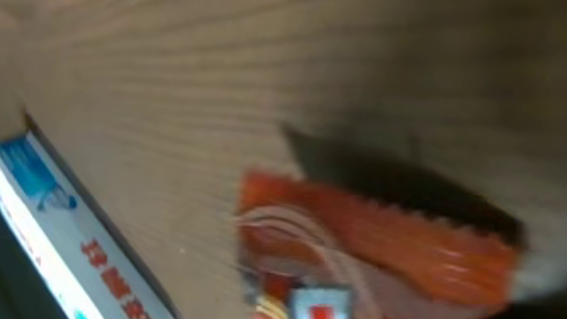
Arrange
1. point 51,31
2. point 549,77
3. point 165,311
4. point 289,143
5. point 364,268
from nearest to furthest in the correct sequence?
1. point 549,77
2. point 364,268
3. point 289,143
4. point 51,31
5. point 165,311

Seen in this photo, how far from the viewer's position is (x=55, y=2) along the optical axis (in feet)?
0.544

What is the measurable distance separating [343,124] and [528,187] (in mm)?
32

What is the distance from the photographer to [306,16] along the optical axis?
0.087m

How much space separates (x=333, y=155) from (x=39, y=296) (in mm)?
383

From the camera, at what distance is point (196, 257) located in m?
0.168

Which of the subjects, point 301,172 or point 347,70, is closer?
point 347,70

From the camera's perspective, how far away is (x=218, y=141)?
12.7 centimetres

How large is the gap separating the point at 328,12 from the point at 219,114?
4.5 cm

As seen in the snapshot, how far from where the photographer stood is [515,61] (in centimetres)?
6.3

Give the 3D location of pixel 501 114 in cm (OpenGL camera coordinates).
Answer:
(2.8, 0.6, -6.8)

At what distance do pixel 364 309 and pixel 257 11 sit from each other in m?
0.053

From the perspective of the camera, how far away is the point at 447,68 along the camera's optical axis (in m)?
0.071

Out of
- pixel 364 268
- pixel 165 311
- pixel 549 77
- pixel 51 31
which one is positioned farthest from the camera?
pixel 165 311

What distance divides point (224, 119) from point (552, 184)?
0.236ft

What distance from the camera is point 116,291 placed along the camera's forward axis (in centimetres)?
21.6

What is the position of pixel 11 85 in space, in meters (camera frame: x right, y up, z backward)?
(-0.118, 0.032, -0.247)

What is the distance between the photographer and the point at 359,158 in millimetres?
92

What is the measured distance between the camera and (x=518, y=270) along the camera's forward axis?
76 mm

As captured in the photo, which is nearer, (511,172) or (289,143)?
(511,172)

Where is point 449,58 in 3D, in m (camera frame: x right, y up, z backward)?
(0.022, 0.013, -0.070)

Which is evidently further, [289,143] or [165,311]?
[165,311]
